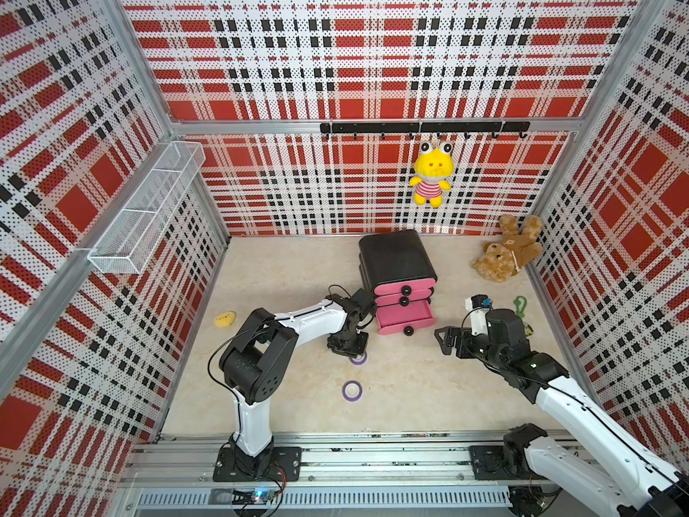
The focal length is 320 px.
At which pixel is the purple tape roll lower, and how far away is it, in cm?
(352, 390), 86.6 cm
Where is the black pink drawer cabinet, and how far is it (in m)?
(398, 272), 0.924 m
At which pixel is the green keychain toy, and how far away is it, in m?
(520, 301), 1.046 m
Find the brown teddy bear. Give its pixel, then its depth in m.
(498, 261), 1.044 m
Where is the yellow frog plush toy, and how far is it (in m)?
(432, 168), 0.937 m
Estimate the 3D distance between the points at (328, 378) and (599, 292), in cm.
80.4
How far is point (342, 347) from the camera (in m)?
0.81
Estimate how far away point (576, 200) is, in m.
0.98
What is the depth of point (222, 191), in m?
1.13
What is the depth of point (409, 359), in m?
0.92
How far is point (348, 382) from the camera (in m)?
0.88
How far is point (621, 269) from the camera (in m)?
0.82
